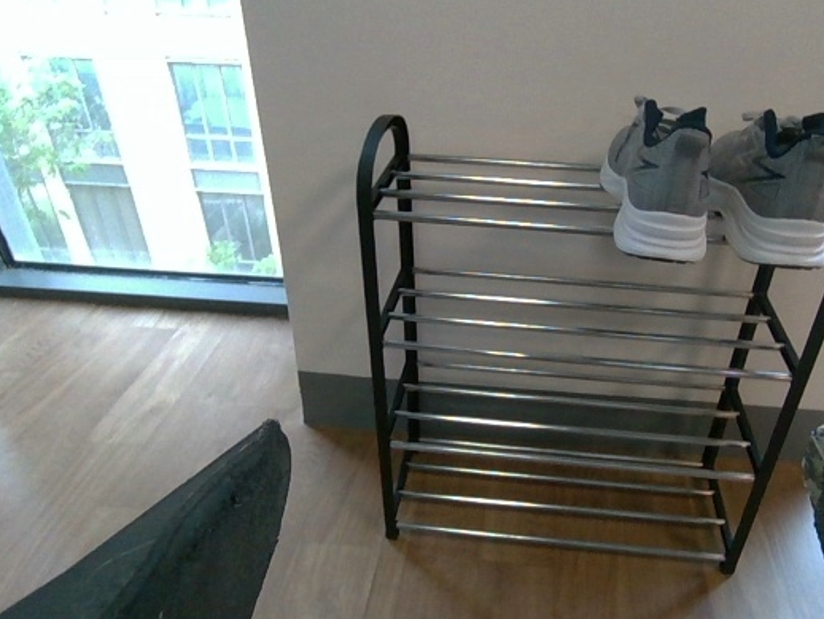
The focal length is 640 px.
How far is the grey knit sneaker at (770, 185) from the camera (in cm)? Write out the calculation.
Physical span ≈ 12.6 cm
Edge pixels: (765, 262), (776, 118)
Apparent span = √((776 − 765)² + (262 − 118)²) = 144 px
Depth = focal length × physical span / apparent span = 640 × 12.6 / 144 = 56.0 cm
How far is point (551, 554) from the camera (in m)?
0.847
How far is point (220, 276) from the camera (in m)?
1.502
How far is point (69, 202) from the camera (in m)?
1.445
